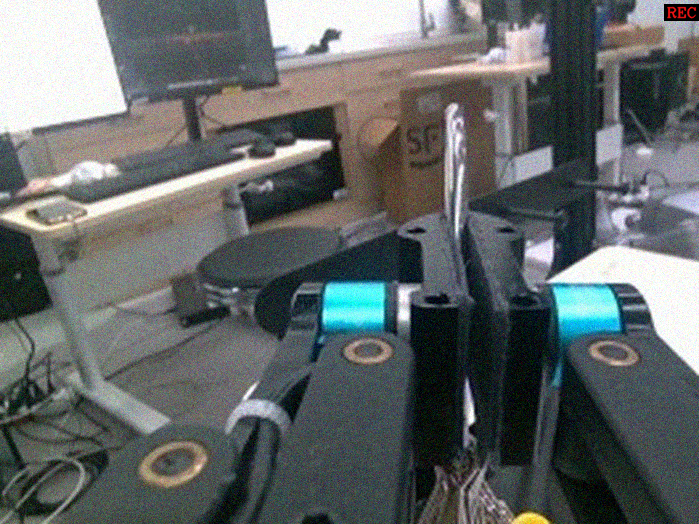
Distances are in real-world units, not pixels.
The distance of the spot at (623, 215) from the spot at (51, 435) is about 2.16 m.
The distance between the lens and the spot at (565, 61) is 1.25 m.
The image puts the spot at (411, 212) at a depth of 2.69 m.
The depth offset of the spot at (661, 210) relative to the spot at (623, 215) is -0.42 m.
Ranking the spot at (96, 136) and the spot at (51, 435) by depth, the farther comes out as the spot at (96, 136).
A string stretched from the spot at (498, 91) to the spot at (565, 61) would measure 0.94 m.
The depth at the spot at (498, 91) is 2.16 m.
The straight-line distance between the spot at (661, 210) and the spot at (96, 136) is 1.97 m.
